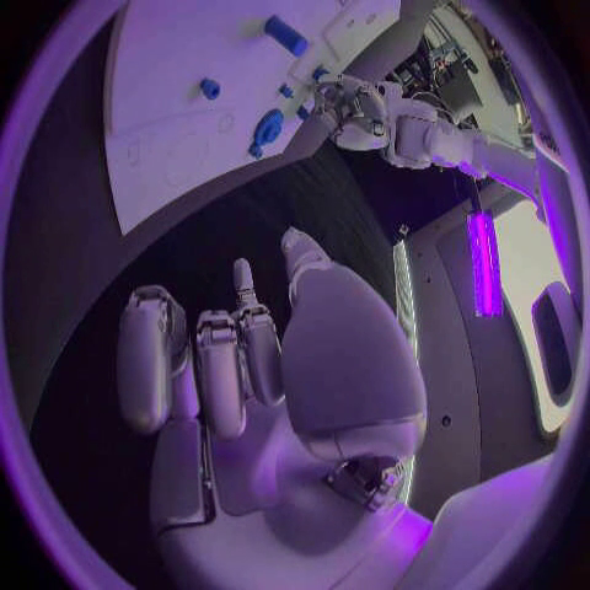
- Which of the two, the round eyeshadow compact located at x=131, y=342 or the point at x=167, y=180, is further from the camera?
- There isn't a round eyeshadow compact in this view.
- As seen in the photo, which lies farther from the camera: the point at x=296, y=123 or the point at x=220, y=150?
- The point at x=296, y=123, I'd say.
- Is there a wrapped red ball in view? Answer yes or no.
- no
